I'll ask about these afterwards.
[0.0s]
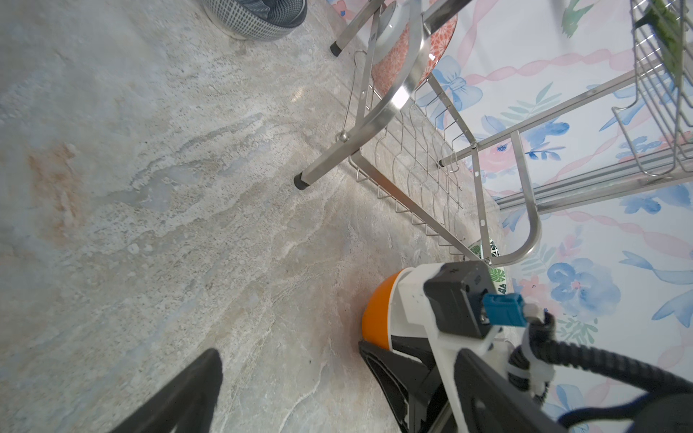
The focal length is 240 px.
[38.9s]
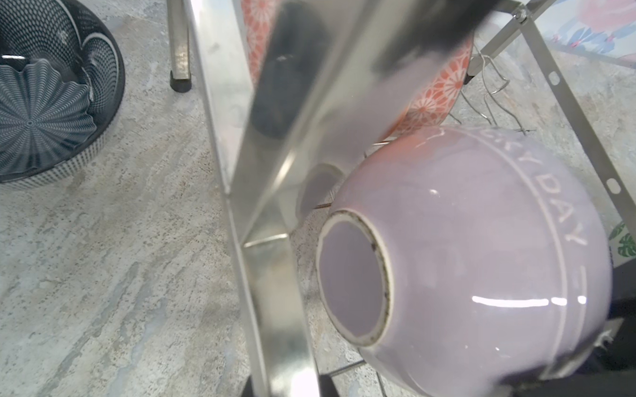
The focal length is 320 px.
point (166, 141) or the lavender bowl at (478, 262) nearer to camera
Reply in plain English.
The lavender bowl at (478, 262), it seems.
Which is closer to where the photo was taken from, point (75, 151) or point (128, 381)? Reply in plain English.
The closer one is point (75, 151).
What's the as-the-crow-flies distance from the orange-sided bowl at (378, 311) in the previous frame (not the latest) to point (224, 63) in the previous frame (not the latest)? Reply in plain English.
Around 26.8 cm.
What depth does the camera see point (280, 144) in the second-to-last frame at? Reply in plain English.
The depth is 25.7 cm.
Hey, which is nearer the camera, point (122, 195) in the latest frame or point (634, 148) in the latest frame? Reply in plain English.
Point (122, 195) in the latest frame sits closer.
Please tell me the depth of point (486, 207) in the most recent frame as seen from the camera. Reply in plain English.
I'd say 10.5 cm.
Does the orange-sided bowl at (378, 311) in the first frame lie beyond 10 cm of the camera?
yes
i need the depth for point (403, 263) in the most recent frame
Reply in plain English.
Estimated at 10.9 cm.
